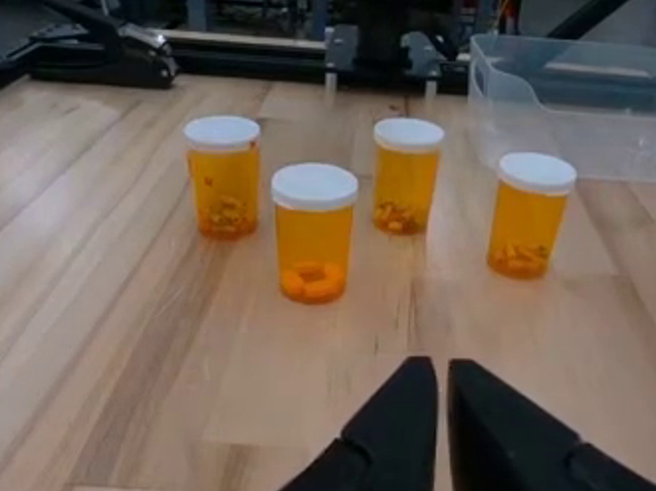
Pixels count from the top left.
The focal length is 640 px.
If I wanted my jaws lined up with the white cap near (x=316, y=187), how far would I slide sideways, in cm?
left: 5.2
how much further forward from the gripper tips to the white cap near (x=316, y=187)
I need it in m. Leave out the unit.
0.242
